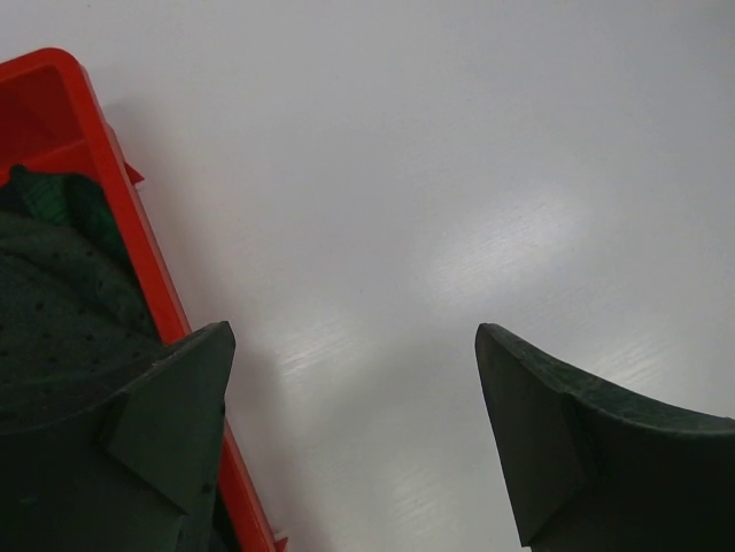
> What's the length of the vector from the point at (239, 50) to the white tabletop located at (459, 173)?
Approx. 8.4 in.
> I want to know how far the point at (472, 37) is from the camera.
Approx. 15.1 in.
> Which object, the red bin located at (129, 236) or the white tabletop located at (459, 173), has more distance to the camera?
The white tabletop.
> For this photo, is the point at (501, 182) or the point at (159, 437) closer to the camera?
The point at (159, 437).
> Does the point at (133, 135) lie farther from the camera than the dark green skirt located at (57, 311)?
Yes.
